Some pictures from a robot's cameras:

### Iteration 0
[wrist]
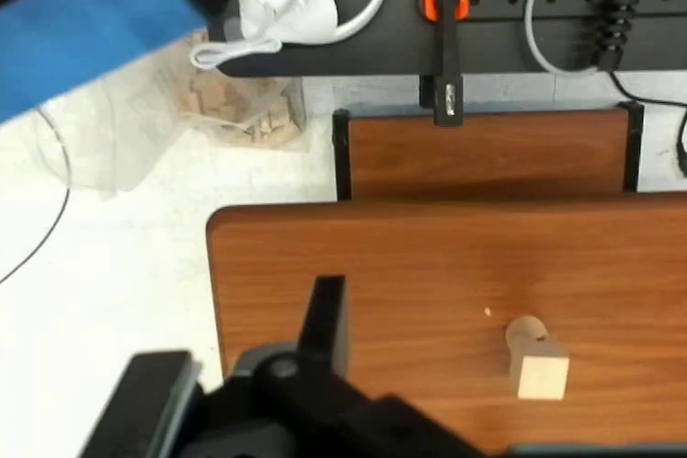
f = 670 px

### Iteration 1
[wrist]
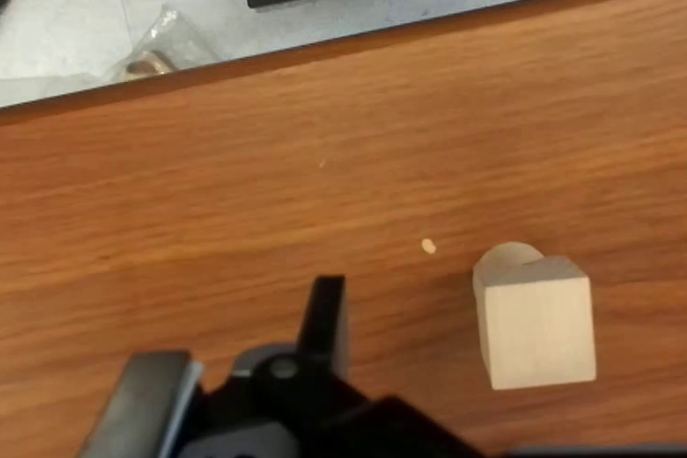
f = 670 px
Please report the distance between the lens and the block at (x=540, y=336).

The camera depth at the block at (x=540, y=336) is 21.1 cm.

